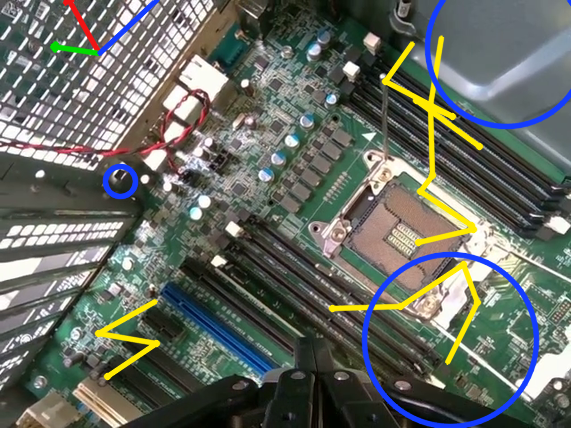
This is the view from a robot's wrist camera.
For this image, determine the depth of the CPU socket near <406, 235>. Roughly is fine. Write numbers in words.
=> Twenty-two centimetres
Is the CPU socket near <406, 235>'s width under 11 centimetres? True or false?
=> True
